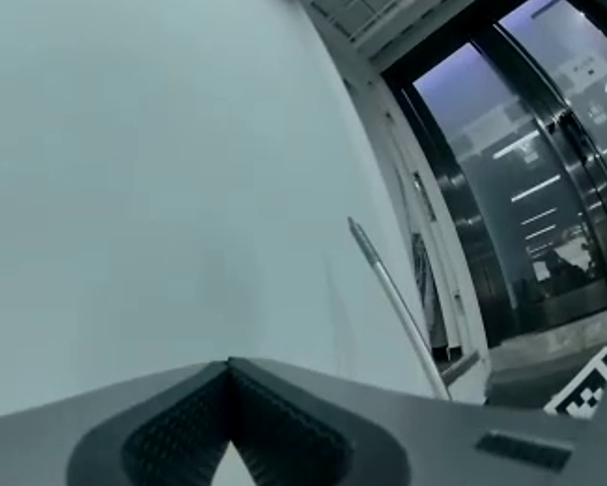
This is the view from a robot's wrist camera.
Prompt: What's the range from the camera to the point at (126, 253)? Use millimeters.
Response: 297 mm

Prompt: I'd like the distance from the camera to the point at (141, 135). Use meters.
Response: 0.36 m

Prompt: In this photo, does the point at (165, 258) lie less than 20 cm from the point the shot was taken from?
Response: no

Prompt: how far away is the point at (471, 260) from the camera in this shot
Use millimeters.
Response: 1858 mm

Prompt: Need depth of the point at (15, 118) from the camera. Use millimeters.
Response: 219 mm

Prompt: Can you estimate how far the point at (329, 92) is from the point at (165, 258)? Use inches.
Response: 38 in

